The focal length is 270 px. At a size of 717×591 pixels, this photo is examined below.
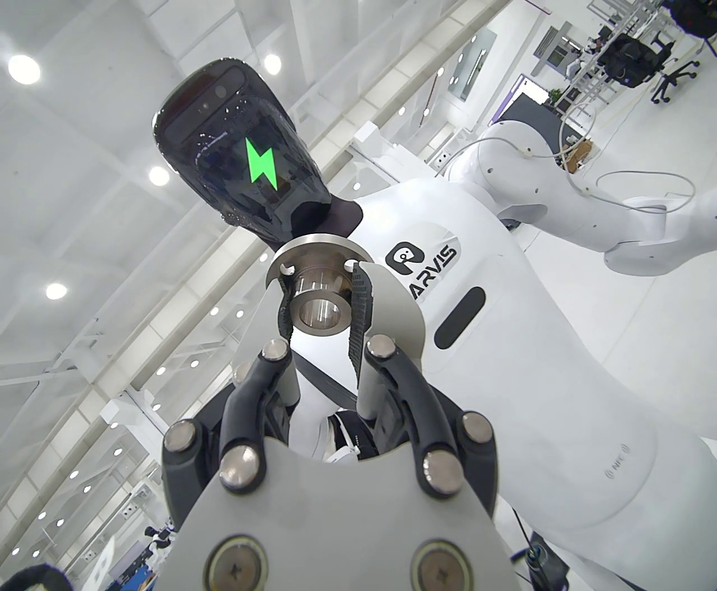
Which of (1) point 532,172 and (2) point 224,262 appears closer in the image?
(1) point 532,172

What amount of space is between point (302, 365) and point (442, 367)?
5.67 inches

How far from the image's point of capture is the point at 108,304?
415.0cm

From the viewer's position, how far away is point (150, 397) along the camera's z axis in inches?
189.74

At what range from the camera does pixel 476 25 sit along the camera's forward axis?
458.0 cm

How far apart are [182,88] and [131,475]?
7637 millimetres

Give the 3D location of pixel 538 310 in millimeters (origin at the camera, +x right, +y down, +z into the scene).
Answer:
(198, 27, 261)

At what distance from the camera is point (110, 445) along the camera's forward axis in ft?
15.72

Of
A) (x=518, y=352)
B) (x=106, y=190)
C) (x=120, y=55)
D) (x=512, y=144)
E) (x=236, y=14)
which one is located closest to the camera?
(x=518, y=352)

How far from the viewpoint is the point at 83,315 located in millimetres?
4067

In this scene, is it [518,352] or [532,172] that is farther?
[532,172]

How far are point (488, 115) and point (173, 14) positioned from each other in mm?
5815

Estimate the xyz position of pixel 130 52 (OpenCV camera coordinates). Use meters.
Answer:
(-2.230, -2.440, 2.616)

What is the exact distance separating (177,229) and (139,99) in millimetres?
1810

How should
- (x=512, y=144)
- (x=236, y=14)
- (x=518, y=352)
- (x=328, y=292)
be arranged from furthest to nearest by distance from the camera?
(x=236, y=14) → (x=512, y=144) → (x=518, y=352) → (x=328, y=292)

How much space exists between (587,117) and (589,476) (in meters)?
5.97

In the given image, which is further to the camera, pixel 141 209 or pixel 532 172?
pixel 141 209

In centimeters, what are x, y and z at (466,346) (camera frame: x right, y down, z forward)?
(11.7, 6.0, 25.1)

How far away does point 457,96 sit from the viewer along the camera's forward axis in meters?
5.83

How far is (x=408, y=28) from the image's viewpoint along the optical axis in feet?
15.41

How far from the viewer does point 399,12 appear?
14.210 ft

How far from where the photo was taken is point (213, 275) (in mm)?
4562

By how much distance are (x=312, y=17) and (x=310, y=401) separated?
5086 millimetres
